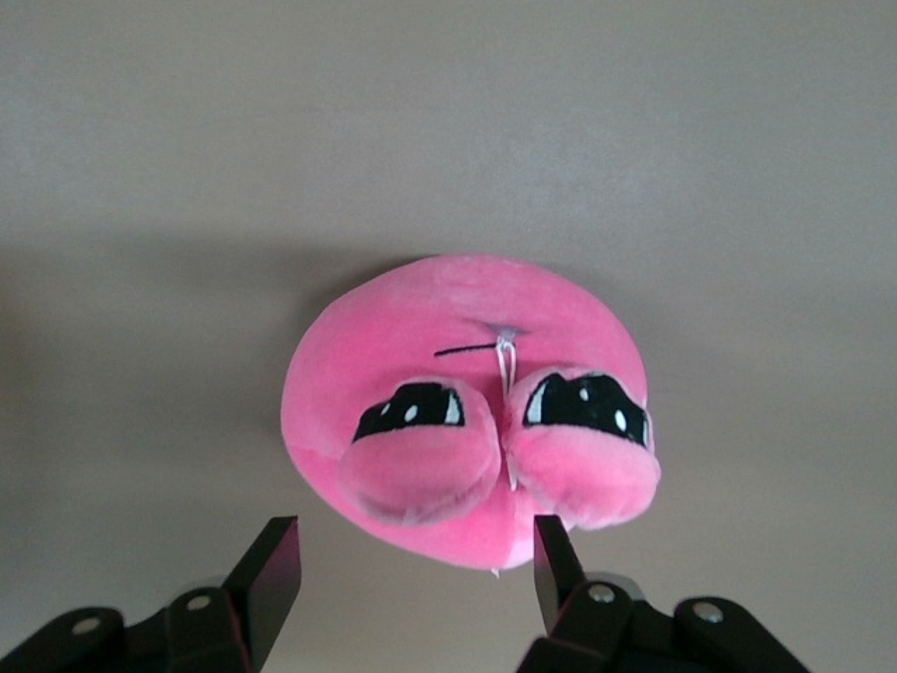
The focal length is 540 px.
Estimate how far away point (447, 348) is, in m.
0.24
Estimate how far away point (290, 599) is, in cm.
14.4
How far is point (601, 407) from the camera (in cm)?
19.1
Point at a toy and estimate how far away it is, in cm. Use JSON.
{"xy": [466, 396], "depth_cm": 20.4}
